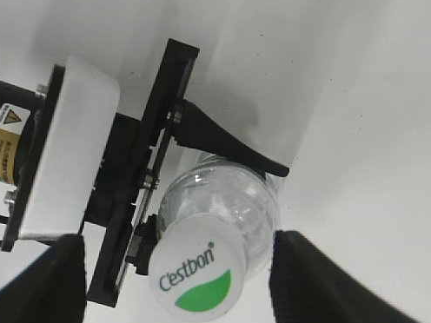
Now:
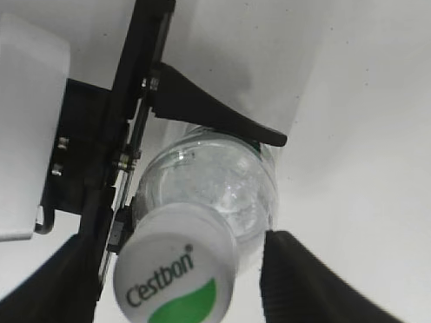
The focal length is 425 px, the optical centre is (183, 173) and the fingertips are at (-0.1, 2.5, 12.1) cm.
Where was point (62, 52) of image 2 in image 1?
[114, 90]
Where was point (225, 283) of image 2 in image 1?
[239, 274]
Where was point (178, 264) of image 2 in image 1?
[202, 257]
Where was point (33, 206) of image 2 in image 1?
[80, 212]
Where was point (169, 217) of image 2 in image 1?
[195, 221]
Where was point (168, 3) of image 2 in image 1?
[192, 51]
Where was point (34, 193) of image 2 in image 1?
[82, 201]
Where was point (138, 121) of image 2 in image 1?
[161, 148]
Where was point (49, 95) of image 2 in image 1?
[102, 123]
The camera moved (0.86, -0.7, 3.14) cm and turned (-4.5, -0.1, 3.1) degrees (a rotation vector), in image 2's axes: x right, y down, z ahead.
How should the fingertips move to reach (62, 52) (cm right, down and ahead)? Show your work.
In image 1: (114, 90)
Lens distortion: small
Without the rotation = (114, 90) rotated by (4.5, 0.1, -3.1) degrees = (108, 59)
Disparity in x = 108 − 62 = 46 px
Pixels from centre = 108 − 183 = -75 px
Depth = (focal length × move right − pixels from centre × move ahead) ÷ disparity = (425 × 0.86 − (-75) × 3.14) ÷ 46 = (365.5 − (-235.5)) ÷ 46 = 601 ÷ 46 = 13.1 cm
Right of the camera = (x − centre x) × depth ÷ focal length = (62 − 183) × 13.1 ÷ 425 = -3.7 cm
Down from the camera = (y − centre y) × depth ÷ focal length = (52 − 173) × 13.1 ÷ 425 = -3.7 cm
Offset = (right, down, depth) − fingertips = (-3.7, -3.7, 13.1) − (-0.1, 2.5, 12.1) = (-3.6, -6.2, 1.0) cm
Between the fingers? no
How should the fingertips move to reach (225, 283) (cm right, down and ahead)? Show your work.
In image 1: (239, 274)
Lens distortion: small
Without the rotation = (239, 274) rotated by (4.5, 0.1, -3.1) degrees = (243, 236)
Disparity in y = 236 − 283 = -47 px
Pixels from centre = 236 − 173 = 63 px
Depth = (focal length × move down − pixels from centre × move ahead) ÷ disparity = (425 × (-0.7) − 63 × 3.14) ÷ (-47) = (-297.5 − 197.82) ÷ (-47) = -495.32 ÷ (-47) = 10.5 cm
Right of the camera = (x − centre x) × depth ÷ focal length = (225 − 183) × 10.5 ÷ 425 = 1.0 cm
Down from the camera = (y − centre y) × depth ÷ focal length = (283 − 173) × 10.5 ÷ 425 = 2.7 cm
Offset = (right, down, depth) − fingertips = (1.0, 2.7, 10.5) − (-0.1, 2.5, 12.1) = (1.1, 0.2, -1.6) cm
Between the fingers? yes
